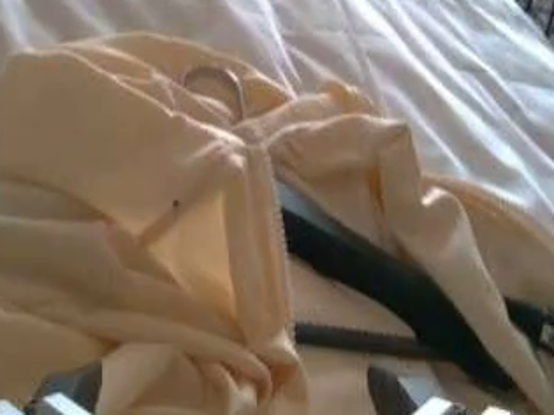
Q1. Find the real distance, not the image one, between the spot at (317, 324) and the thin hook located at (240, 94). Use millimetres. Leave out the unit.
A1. 180

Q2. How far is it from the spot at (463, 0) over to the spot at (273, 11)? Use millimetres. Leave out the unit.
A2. 343

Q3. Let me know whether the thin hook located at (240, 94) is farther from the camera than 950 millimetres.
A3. nope

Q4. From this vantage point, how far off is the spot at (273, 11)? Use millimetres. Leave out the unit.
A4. 632

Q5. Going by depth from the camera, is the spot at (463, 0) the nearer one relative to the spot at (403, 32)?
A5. nope

